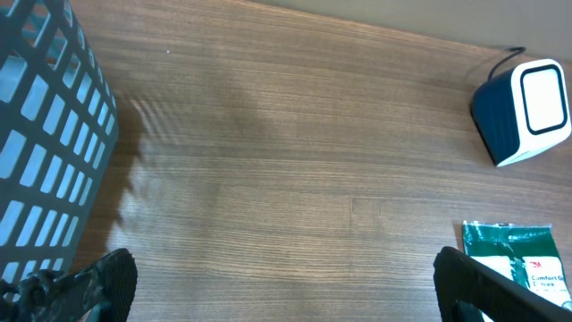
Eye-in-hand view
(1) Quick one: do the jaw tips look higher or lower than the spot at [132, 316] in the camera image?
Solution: higher
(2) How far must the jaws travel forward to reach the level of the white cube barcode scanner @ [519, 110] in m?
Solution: 0.279
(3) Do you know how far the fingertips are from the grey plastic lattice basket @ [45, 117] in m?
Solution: 0.208
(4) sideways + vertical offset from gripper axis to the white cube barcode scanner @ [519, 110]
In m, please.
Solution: 0.290 to the right; 0.028 down
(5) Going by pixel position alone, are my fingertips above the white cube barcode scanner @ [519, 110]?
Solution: no
